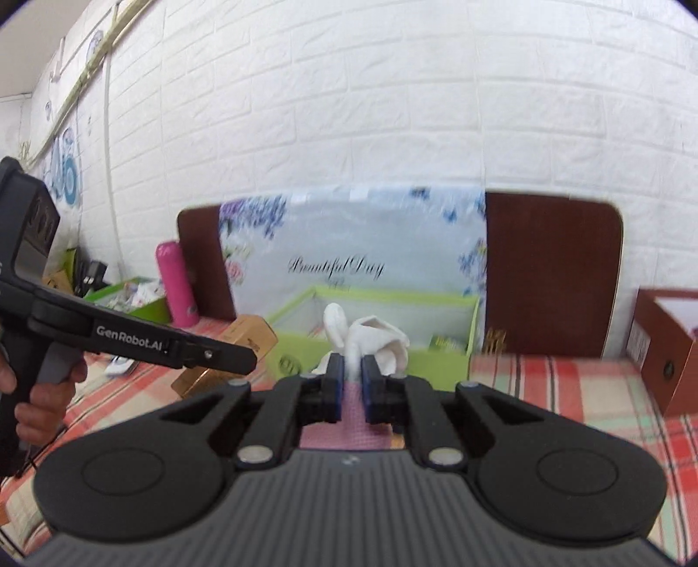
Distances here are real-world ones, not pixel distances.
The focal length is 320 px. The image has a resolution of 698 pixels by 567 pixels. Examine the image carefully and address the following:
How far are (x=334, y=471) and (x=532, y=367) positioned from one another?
1.441 feet

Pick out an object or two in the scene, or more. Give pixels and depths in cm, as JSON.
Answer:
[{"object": "white glove", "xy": [371, 343], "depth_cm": 13.9}, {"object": "pink bottle", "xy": [176, 286], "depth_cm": 63.9}]

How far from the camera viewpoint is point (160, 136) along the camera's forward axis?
63.6 cm

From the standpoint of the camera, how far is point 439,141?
42.3cm

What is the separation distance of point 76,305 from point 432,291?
1.451 feet

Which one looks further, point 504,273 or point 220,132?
point 220,132

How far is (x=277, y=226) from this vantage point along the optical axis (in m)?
0.546

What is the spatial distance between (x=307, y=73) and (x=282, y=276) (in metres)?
0.361

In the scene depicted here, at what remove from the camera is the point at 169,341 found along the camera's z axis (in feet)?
0.411

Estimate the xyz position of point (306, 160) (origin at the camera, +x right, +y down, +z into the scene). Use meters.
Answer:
(-0.073, -0.204, 0.515)

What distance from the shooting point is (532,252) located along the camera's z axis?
15.64 inches

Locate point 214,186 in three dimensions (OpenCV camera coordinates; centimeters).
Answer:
(-27.9, -19.9, 61.0)

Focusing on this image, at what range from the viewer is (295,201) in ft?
1.711

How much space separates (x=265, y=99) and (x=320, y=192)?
21.5cm

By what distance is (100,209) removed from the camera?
2.785ft

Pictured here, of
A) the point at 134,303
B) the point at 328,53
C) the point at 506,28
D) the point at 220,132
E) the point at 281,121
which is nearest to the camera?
the point at 506,28

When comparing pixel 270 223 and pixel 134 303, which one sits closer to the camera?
pixel 270 223

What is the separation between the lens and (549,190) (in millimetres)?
381
